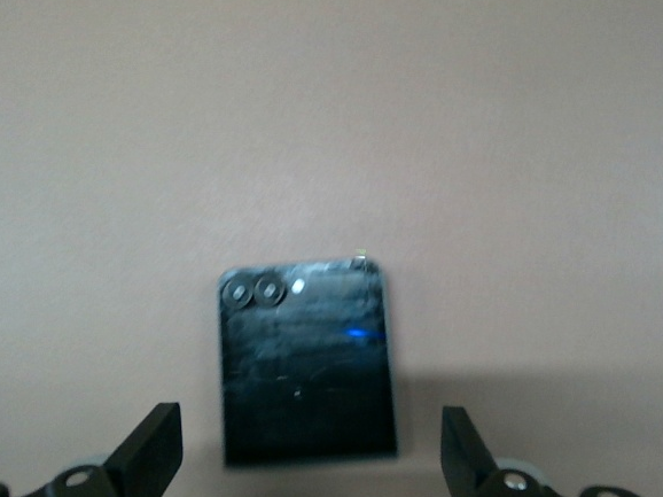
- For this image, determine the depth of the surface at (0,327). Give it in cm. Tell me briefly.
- Approximately 21.3 centimeters.
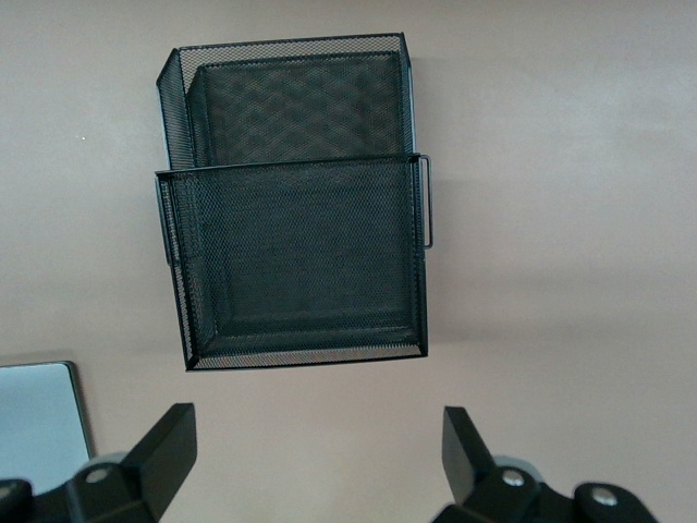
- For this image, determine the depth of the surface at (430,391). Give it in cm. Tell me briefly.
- Approximately 59.2 centimeters.
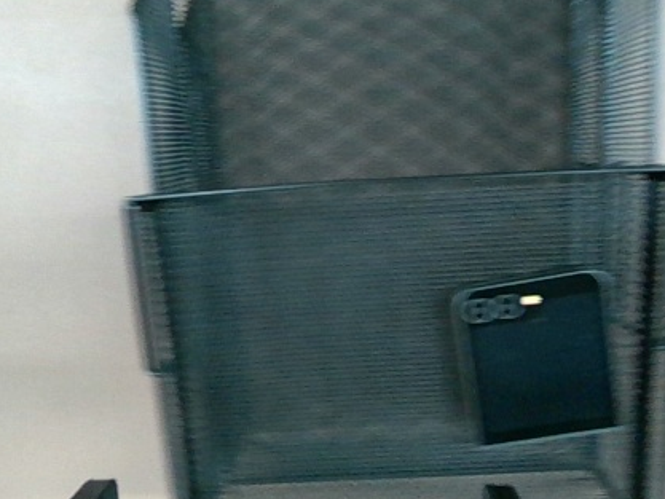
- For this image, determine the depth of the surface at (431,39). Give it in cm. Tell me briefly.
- Approximately 40.4 centimeters.
